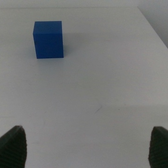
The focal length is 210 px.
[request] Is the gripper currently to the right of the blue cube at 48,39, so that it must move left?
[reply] yes
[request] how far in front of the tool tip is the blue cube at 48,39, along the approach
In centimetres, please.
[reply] 27.3 cm
